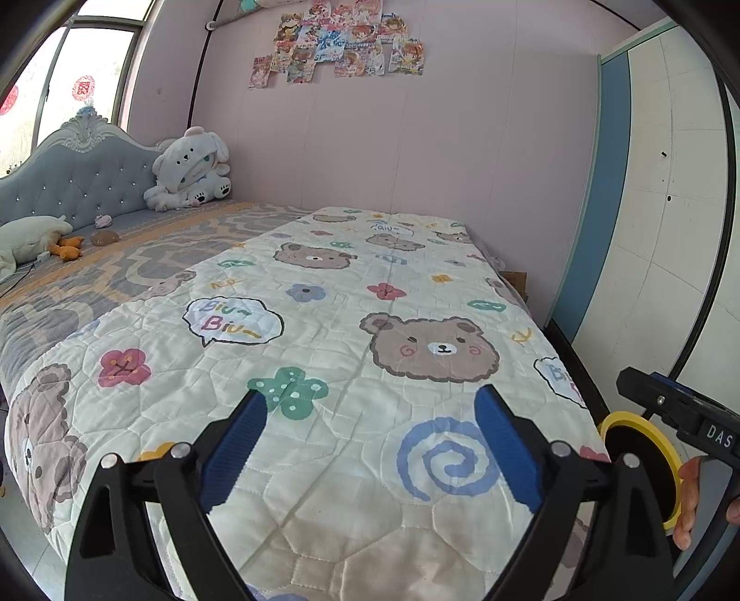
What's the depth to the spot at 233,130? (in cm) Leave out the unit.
161.5
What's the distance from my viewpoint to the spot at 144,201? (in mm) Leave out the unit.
1381
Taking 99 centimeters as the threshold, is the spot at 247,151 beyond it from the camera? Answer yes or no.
Yes.
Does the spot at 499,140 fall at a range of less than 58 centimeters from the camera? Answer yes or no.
No.
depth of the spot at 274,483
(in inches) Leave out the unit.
7.7
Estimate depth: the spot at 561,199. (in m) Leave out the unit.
1.363
